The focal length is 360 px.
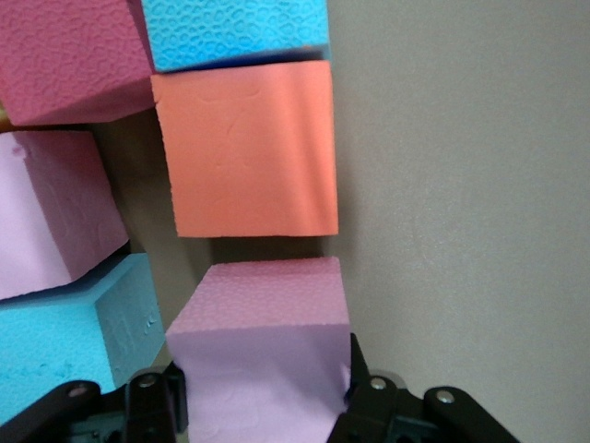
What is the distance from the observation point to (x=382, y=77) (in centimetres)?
16.7

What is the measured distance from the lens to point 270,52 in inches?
4.50

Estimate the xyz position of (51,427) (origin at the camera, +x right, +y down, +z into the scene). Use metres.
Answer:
(-0.064, 0.052, 0.092)

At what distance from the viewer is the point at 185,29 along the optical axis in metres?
0.114

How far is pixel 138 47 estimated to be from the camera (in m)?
0.120

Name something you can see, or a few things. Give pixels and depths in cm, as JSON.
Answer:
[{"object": "orange block", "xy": [245, 149], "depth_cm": 12.5}, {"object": "pink block", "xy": [259, 305], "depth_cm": 12.8}]

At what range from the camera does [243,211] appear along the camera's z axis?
0.429 feet

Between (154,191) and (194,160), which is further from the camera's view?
(154,191)

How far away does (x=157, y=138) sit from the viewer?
0.185 metres

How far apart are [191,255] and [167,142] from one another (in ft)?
0.290

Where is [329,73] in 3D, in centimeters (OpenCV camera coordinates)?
(1.0, -5.0, 11.6)

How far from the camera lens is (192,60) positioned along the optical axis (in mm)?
116

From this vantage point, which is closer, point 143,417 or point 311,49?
point 143,417

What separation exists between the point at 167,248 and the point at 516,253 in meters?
0.188

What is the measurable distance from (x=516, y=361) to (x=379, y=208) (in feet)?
0.392

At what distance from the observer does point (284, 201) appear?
0.420 feet

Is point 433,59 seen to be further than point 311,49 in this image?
Yes

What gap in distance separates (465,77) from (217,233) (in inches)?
5.22
